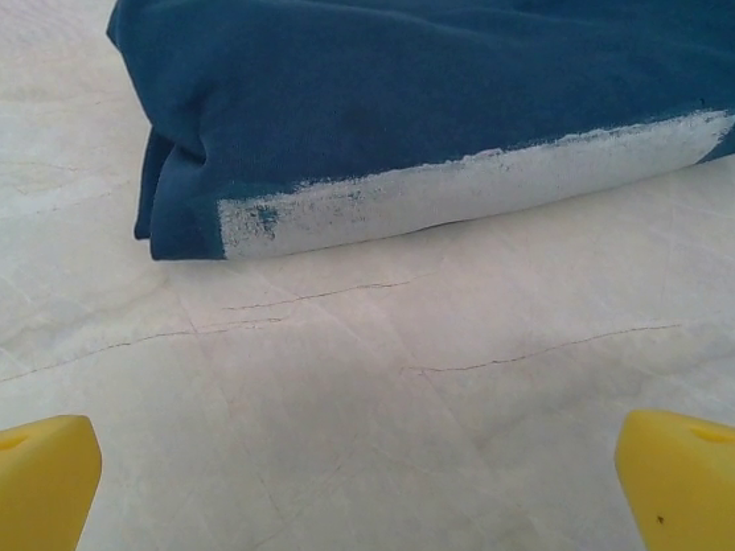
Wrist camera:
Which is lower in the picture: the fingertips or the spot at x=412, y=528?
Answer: the spot at x=412, y=528
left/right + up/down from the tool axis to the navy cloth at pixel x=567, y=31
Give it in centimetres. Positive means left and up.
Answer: -8.1, +5.9
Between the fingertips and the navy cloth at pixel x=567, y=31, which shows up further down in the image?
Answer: the fingertips
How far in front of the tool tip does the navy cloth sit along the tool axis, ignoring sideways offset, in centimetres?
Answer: 14.5
